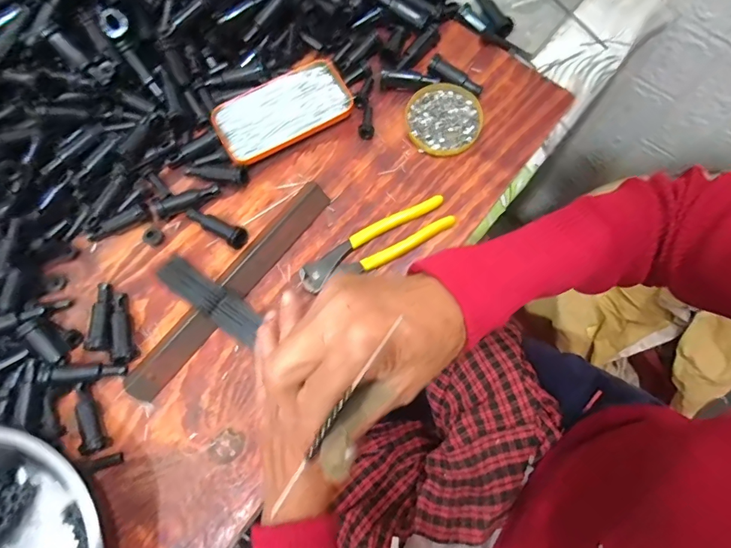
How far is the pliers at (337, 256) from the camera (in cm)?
42.9
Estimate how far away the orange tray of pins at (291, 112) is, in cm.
46.8
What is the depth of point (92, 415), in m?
0.377
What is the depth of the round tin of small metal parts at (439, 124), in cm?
46.5
